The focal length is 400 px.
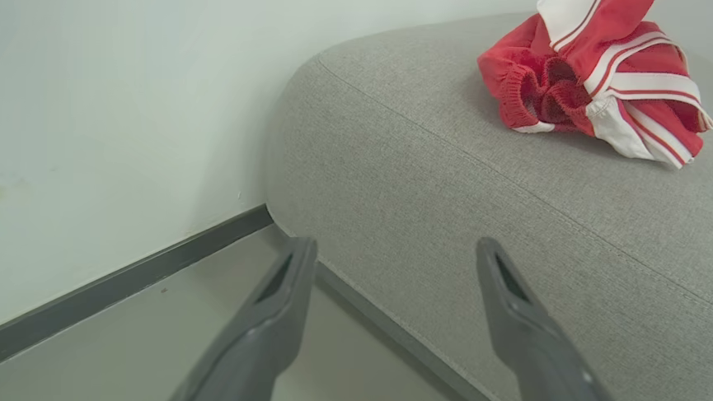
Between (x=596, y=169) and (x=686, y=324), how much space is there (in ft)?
0.493

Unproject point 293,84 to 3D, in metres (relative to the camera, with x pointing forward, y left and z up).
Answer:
(0.463, 0.067, 0.129)

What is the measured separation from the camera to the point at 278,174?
0.503m

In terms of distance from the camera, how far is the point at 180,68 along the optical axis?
43.8 cm

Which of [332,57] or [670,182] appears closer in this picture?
[670,182]

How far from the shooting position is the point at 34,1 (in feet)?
1.051

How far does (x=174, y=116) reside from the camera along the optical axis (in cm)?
46.3

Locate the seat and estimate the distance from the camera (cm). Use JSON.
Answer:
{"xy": [522, 217], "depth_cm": 33.4}

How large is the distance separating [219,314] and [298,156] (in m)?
0.255

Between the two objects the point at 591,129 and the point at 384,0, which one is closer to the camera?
the point at 591,129

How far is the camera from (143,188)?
481mm

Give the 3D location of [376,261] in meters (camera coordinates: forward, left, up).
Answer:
(0.439, -0.024, -0.069)

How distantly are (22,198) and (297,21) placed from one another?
1.147 ft

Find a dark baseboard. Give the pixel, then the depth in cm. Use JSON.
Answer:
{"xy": [68, 316], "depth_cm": 48.4}

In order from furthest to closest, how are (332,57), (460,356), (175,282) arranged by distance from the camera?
(175,282), (332,57), (460,356)

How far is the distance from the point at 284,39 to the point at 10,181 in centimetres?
32.2

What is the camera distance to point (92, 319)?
50.7 centimetres

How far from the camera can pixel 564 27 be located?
0.338 m

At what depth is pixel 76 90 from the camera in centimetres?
37.6
